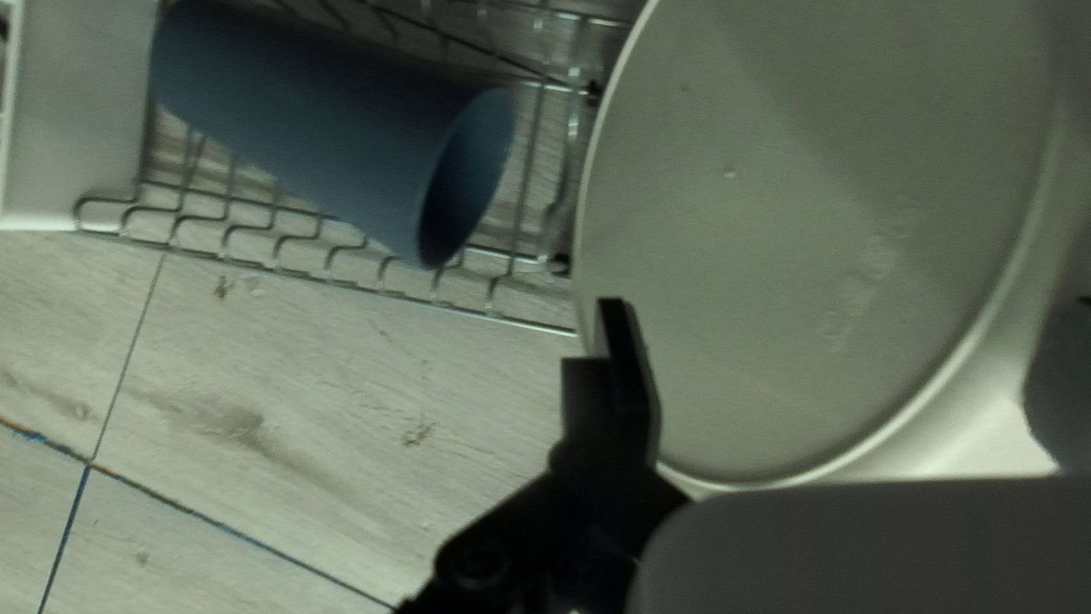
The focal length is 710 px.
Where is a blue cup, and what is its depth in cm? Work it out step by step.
Pixel: (378, 133)
Endpoints: (297, 194), (351, 38)
Size in pixels = √((351 - 297)² + (194 - 38)²) = 165 px
True size ≈ 7.1 cm
Depth = focal length × true size / size in pixels = 710 × 7.1 / 165 = 30.6 cm
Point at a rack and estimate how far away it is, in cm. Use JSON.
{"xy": [536, 43], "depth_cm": 37.4}
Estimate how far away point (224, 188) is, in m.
0.402
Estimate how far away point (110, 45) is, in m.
0.351
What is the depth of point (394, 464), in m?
0.405
